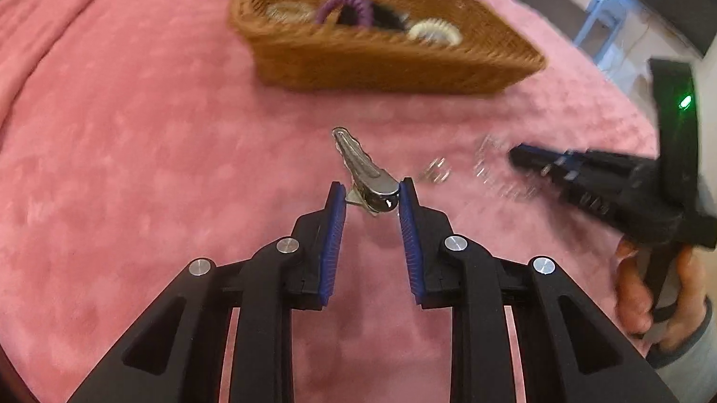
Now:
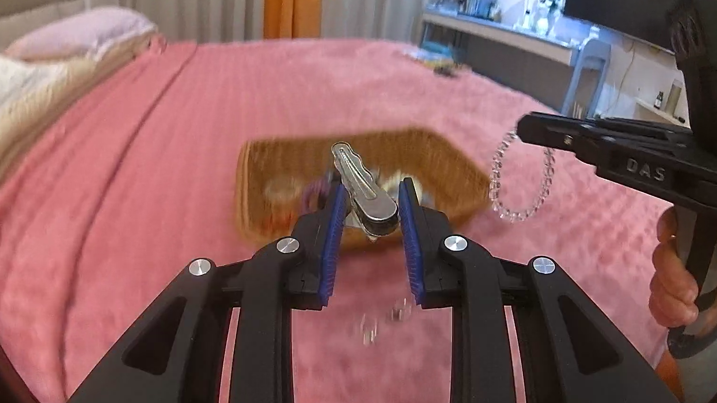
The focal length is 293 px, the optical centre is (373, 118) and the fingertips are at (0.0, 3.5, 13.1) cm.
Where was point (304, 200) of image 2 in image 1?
[318, 19]
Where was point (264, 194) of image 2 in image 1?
[266, 13]
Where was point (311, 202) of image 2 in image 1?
[330, 16]
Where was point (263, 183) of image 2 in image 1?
[266, 4]
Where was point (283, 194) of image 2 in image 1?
[289, 15]
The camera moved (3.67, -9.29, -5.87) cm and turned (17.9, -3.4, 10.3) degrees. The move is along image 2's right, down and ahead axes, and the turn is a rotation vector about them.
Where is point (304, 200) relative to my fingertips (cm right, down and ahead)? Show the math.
Same point in image 1: (318, 19)
Lens distortion: too large to triangulate
Depth ≈ 30.7 cm
Right of the camera ≈ -7.6 cm
Down from the camera ≈ 9.1 cm
Offset = (right, down, depth) − fingertips = (-7.6, 9.1, 30.7) − (0.0, 3.5, 13.1) = (-7.6, 5.6, 17.6) cm
Would the fingertips close on that exact spot? no
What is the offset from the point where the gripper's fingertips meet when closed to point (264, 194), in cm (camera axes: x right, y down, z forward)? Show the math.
Same point in image 1: (266, 13)
Lens distortion: too large to triangulate
Depth ≈ 33.6 cm
Right of the camera ≈ -13.5 cm
Down from the camera ≈ 9.5 cm
Offset = (right, down, depth) − fingertips = (-13.5, 9.5, 33.6) − (0.0, 3.5, 13.1) = (-13.5, 6.0, 20.5) cm
Would the fingertips close on that exact spot? no
